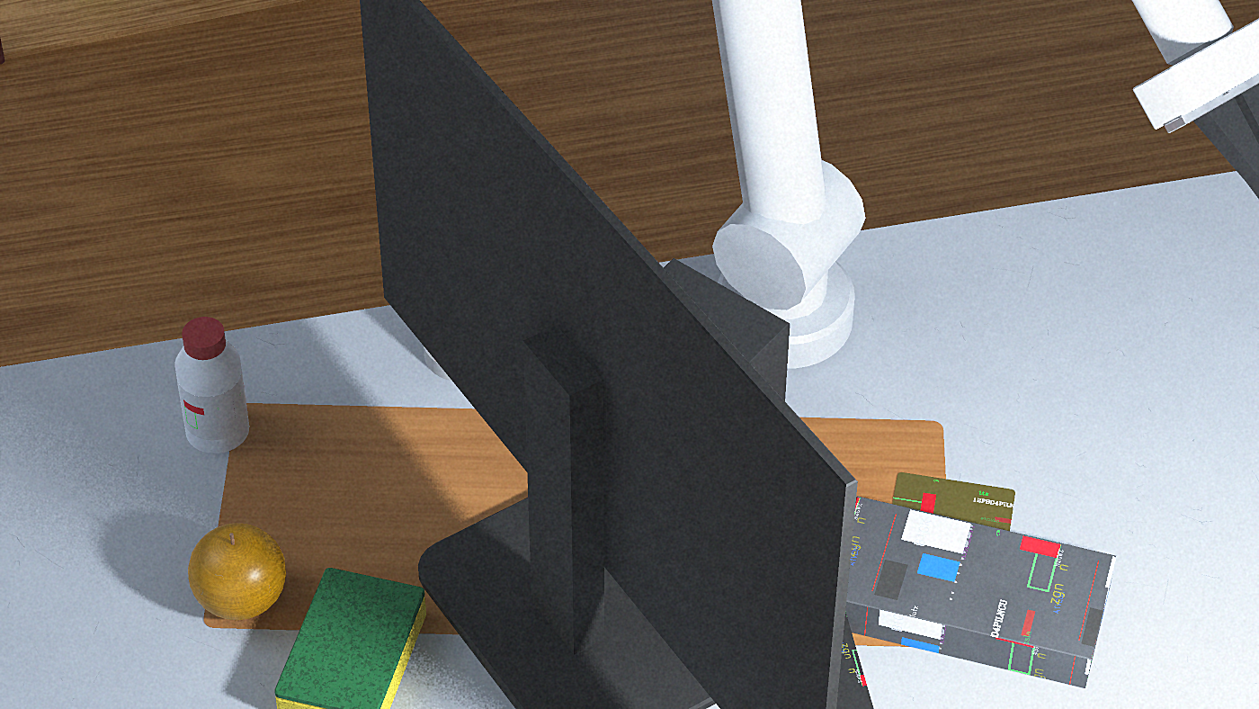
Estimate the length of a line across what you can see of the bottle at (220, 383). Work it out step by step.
True size ≈ 4.6 cm
Edge pixels: (179, 389), (243, 380)
Apparent size = √((243 - 179)² + (389 - 380)²) = 65 px
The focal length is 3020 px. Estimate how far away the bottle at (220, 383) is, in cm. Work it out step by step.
Depth = focal length · true size / apparent size = 3020 · 4.6 / 65 = 213.7 cm
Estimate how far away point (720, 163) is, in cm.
354.9
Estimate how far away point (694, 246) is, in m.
3.457
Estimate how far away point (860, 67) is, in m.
3.661
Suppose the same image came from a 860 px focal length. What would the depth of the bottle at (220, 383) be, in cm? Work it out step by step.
Depth = focal length · true size / apparent size = 860 · 4.6 / 65 = 60.9 cm
